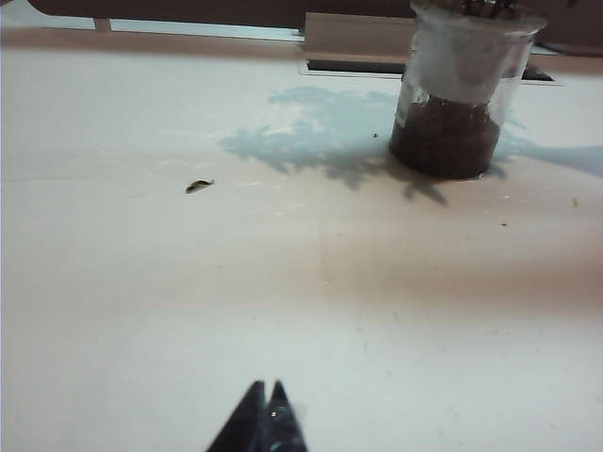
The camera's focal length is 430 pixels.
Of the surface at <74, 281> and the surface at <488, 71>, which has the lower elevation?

the surface at <74, 281>

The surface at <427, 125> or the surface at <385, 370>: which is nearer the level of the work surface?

the surface at <385, 370>

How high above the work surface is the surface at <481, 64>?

10.4 cm

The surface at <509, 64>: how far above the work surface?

10.3 cm

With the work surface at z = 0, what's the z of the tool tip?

12.1 cm

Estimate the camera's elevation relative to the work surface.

21.0 cm

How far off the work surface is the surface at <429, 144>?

2.8 cm

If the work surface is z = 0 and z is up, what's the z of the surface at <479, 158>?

1.7 cm

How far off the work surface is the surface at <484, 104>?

6.8 cm

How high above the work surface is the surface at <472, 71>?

9.7 cm

